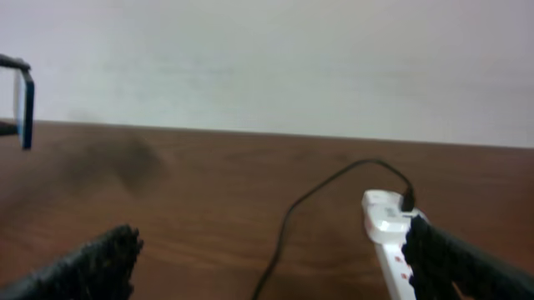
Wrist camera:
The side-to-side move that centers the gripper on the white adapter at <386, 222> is 5.9 in to the right.
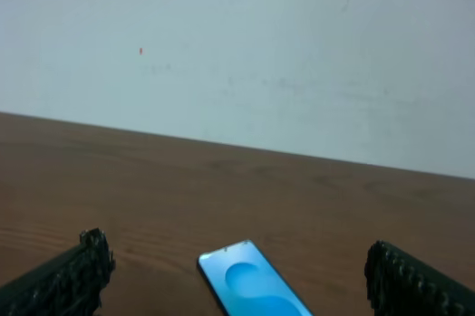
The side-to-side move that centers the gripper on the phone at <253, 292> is 0.6 in to the right.
